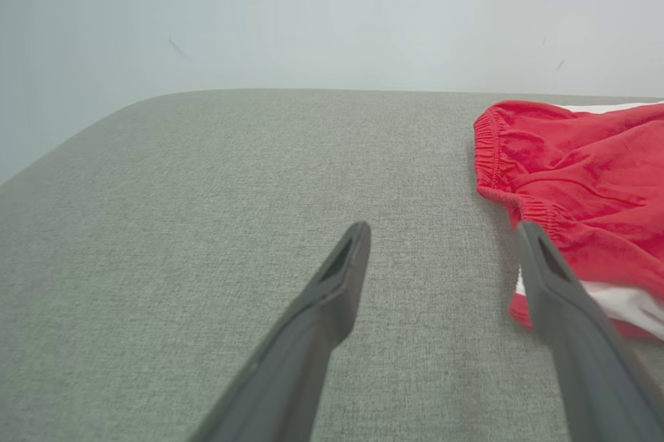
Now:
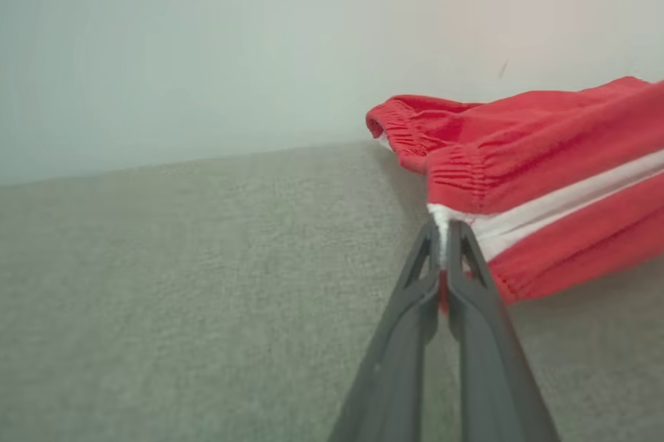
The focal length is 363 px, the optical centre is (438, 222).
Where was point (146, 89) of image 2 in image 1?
[329, 53]
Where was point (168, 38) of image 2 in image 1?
[348, 24]
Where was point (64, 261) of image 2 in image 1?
[321, 105]
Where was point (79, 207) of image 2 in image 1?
[319, 92]
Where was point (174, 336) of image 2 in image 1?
[374, 125]
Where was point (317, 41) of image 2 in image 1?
[431, 32]
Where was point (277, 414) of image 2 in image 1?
[415, 143]
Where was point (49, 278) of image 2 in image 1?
[318, 109]
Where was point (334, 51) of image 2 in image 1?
[440, 40]
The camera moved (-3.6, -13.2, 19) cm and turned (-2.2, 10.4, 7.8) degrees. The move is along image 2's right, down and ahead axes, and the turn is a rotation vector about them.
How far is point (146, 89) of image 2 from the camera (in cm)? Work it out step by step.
Match in image 1: (329, 53)
Lens distortion: too large to triangulate
Depth ≈ 32.5 cm
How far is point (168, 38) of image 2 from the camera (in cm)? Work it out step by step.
Match in image 1: (348, 24)
Lens distortion: too large to triangulate
Depth ≈ 30.9 cm
